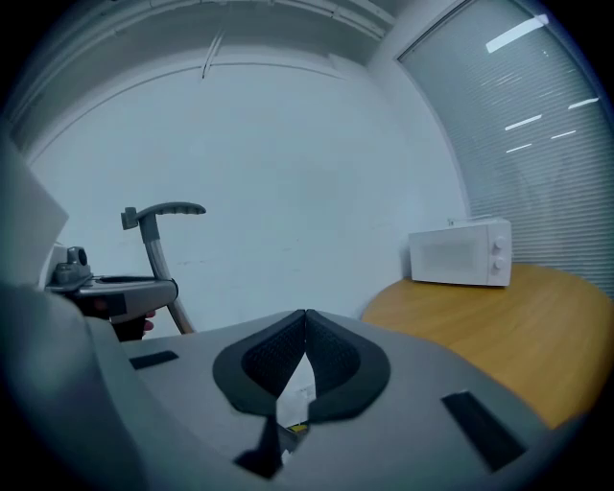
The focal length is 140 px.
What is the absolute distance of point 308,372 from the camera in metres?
0.479

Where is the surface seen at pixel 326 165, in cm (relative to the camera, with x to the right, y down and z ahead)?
(7.3, -31.3, 54.5)

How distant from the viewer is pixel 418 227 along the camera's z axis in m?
0.767

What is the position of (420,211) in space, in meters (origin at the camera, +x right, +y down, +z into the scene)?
(0.722, -0.200, 0.786)

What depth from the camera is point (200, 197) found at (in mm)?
381

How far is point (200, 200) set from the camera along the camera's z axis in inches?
14.99

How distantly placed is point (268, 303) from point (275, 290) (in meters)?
0.052

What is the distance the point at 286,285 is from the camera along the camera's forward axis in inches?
18.48

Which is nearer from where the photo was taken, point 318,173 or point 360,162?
point 318,173

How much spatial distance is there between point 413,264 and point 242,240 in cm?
73.3

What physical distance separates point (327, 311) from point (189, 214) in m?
0.582

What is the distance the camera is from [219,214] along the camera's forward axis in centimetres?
40.2

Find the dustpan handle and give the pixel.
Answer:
(151, 229)

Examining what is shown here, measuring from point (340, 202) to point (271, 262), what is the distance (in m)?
0.347

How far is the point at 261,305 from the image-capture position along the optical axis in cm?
43.6

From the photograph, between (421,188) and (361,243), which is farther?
(421,188)

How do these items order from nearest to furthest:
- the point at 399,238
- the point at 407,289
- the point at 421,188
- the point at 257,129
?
the point at 257,129 < the point at 407,289 < the point at 399,238 < the point at 421,188

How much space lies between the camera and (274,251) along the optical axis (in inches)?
18.09
